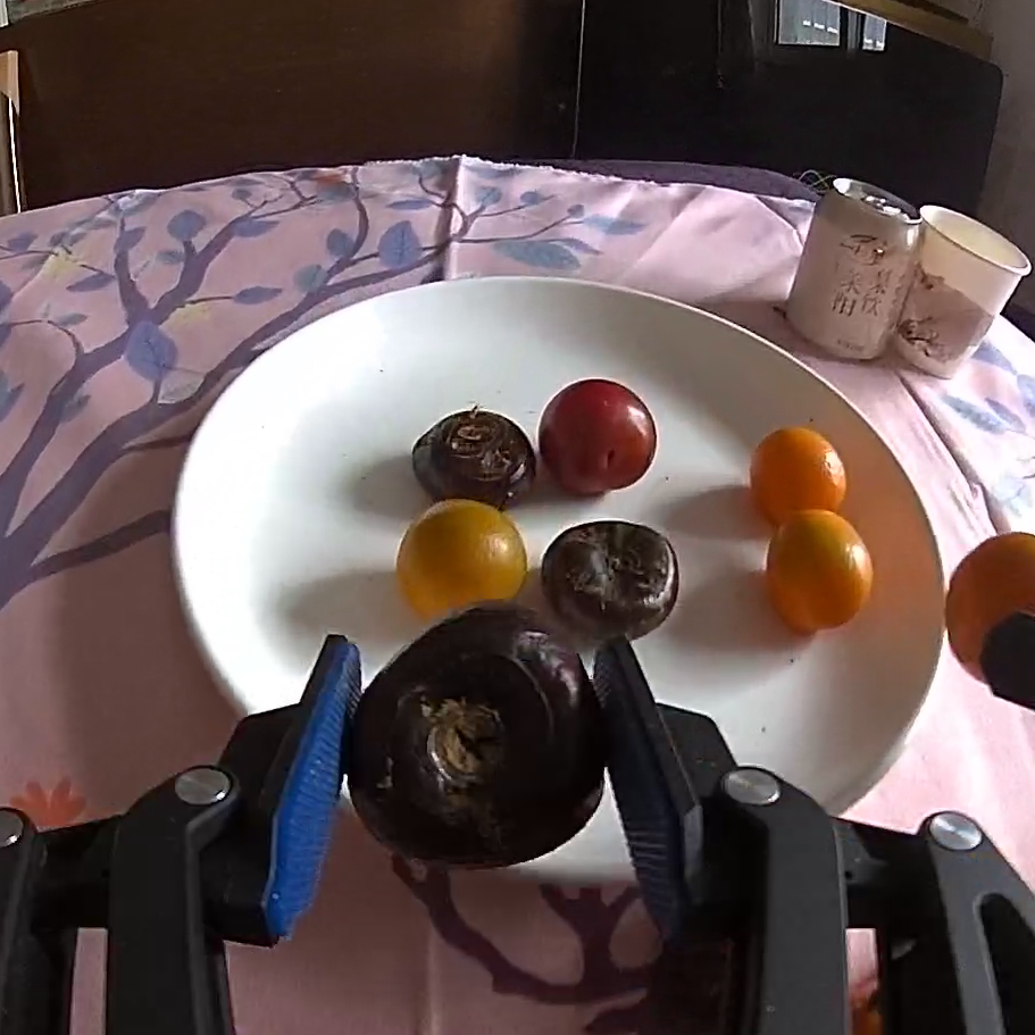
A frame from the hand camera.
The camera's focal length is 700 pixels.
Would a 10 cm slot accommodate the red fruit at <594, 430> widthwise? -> Yes
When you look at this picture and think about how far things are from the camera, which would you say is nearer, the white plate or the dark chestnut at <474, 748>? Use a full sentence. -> Of the dark chestnut at <474, 748> and the white plate, the one nearer the lens is the dark chestnut.
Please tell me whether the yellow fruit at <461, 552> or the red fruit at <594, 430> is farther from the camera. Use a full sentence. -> Between the yellow fruit at <461, 552> and the red fruit at <594, 430>, the object deeper in the scene is the red fruit.
